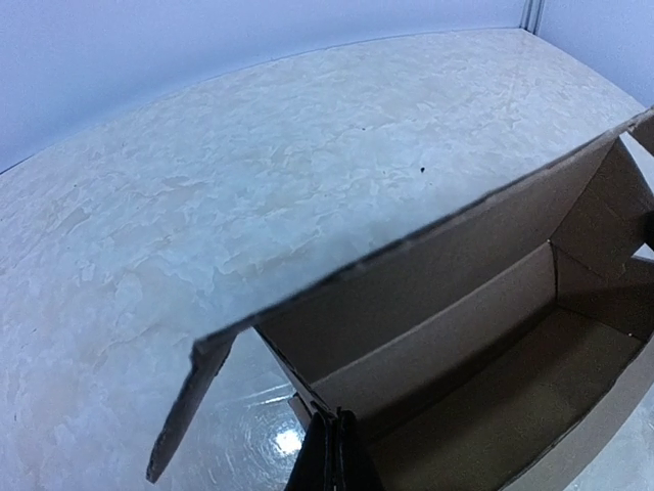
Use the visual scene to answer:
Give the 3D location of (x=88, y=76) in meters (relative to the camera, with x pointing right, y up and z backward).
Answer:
(-0.331, 0.235, -0.384)

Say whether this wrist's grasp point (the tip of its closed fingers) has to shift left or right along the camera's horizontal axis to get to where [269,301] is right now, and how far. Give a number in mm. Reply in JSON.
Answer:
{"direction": "left", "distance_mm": 39}

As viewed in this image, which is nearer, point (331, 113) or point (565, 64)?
point (331, 113)

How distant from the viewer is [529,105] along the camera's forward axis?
0.36 meters

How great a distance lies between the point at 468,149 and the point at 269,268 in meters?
0.21

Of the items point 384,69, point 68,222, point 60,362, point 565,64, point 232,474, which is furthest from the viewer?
point 565,64

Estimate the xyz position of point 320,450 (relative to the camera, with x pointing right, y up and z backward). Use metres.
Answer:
(-0.002, -0.046, -0.072)

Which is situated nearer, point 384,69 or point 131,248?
point 131,248

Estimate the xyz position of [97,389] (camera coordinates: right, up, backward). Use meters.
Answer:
(-0.151, -0.094, -0.191)

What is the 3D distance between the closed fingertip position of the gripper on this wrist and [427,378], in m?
0.11

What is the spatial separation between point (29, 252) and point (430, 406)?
370 mm

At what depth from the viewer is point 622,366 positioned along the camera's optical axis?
171 mm

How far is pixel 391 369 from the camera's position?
185mm

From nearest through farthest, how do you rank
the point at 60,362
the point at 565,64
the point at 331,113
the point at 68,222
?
the point at 60,362 → the point at 68,222 → the point at 331,113 → the point at 565,64

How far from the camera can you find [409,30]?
534 millimetres

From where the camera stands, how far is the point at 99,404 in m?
0.18

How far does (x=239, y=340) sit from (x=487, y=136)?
29.2 cm

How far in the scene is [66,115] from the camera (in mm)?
404

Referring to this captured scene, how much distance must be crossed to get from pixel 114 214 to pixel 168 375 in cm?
16.9

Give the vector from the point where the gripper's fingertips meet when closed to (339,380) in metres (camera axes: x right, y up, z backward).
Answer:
(0.005, -0.019, -0.085)

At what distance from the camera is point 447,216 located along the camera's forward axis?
263mm

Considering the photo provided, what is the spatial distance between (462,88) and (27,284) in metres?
0.51

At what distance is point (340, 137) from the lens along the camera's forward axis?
32.8cm

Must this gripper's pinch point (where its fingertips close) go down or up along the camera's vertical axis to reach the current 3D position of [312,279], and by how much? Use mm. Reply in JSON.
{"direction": "up", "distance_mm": 29}

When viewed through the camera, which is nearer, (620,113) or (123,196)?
(123,196)

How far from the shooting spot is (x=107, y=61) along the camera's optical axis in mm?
384

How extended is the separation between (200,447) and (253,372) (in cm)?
5.5
